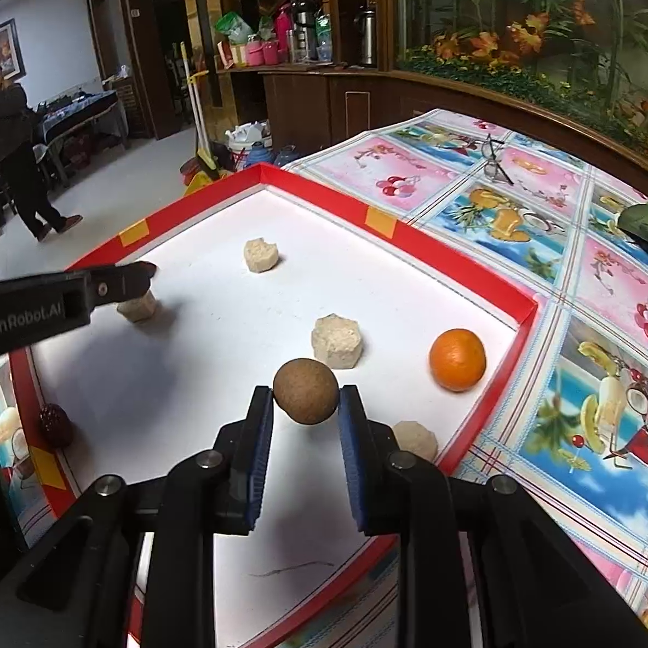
Operator: Tell me how wide the round brown fruit @ 305,384 is. Report lengths in metres. Digits only.
Robot: 0.025
Operator: depth check: the round brown fruit @ 305,384 vs the dark fruit @ 58,431, which is farther
Robot: dark fruit
Operator: Between the dark fruit @ 58,431 and the round brown fruit @ 305,384, what's the distance? Report lengths in metres. Digits only.
Robot: 0.135
